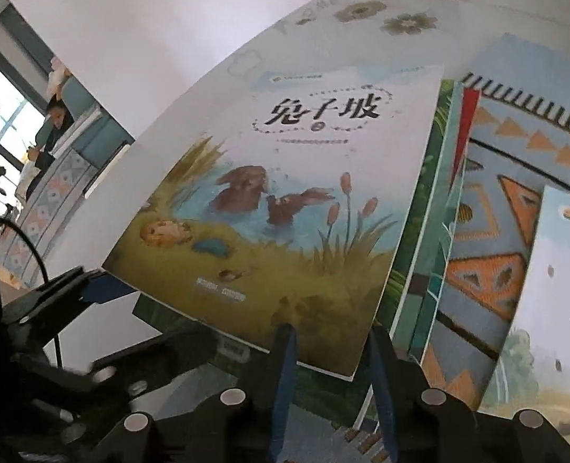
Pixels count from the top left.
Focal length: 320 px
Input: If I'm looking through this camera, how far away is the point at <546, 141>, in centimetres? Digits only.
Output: 17.6
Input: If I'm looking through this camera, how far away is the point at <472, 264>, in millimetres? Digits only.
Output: 162
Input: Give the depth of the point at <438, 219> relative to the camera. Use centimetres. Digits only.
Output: 13.9
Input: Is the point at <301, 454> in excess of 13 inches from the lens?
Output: No
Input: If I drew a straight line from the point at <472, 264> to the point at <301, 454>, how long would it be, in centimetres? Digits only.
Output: 14.7
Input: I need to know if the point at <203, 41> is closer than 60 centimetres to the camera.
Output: No
